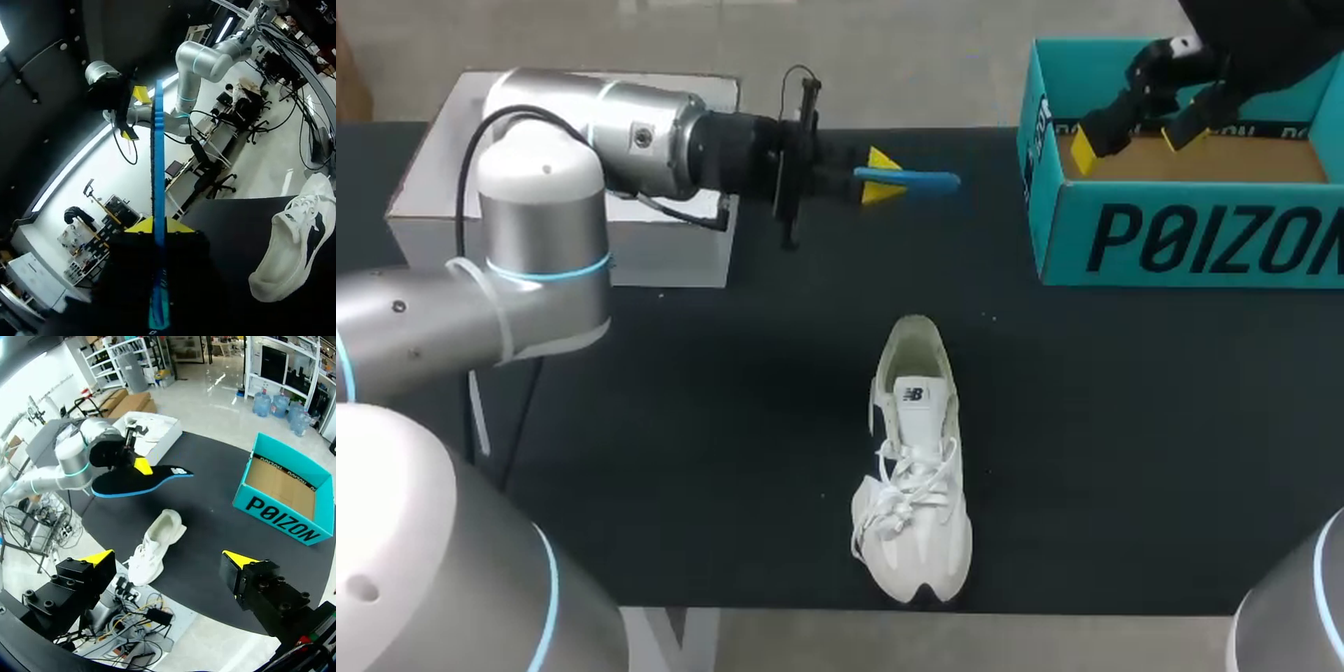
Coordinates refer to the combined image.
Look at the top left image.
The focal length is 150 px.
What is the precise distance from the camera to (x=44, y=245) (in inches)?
92.03

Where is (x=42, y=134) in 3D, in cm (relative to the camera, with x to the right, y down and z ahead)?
(-268.4, -70.8, 225.6)

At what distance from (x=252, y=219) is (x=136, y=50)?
3983 millimetres

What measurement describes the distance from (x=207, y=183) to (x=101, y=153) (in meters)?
2.307

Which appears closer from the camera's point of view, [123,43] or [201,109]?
[123,43]

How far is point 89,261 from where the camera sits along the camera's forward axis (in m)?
2.431

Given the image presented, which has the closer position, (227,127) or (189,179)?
(189,179)

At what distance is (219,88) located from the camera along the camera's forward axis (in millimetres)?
3958

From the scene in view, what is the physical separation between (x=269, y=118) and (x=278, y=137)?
1.057m

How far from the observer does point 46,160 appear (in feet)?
8.348

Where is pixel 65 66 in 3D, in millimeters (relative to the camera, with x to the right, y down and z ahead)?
(-1769, -1801, 1648)

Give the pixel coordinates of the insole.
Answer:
(158, 161)

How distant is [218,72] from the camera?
395 mm

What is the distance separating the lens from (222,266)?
33.8cm

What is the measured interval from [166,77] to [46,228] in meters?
4.859

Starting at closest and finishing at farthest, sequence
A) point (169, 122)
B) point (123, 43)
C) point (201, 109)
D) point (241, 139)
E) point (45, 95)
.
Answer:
1. point (169, 122)
2. point (45, 95)
3. point (123, 43)
4. point (241, 139)
5. point (201, 109)

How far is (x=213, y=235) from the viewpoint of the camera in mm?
508

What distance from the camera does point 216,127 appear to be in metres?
3.244
